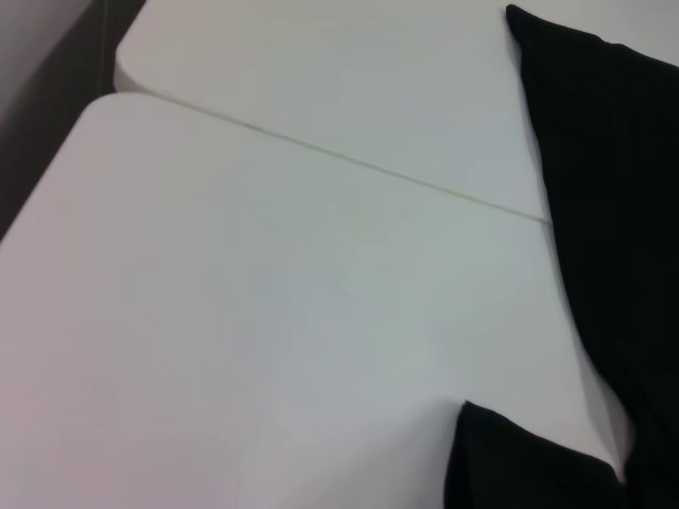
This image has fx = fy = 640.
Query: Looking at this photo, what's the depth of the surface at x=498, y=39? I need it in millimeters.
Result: Close to 511 millimeters.
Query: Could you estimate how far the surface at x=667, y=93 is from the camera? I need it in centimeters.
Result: Approximately 53.9 centimeters.
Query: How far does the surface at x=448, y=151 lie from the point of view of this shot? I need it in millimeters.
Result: Maybe 387 millimeters.
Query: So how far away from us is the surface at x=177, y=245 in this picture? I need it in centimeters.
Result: Maybe 27.6 centimeters.
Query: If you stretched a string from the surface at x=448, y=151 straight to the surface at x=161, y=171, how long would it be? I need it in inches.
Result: Estimated: 6.8 inches.
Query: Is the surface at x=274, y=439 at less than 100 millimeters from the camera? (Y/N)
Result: N
